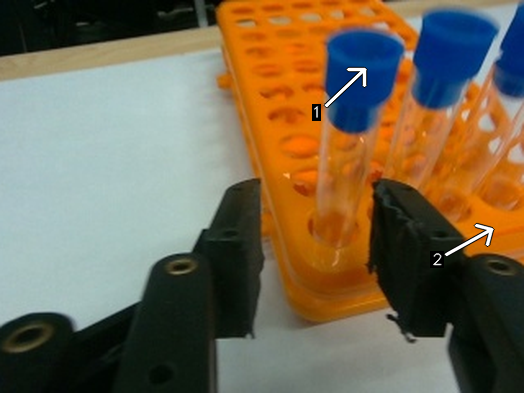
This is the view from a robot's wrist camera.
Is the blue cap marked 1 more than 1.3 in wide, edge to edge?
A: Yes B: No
B
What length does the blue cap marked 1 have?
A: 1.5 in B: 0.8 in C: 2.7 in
B
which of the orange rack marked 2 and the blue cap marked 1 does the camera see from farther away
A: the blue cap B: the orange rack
B
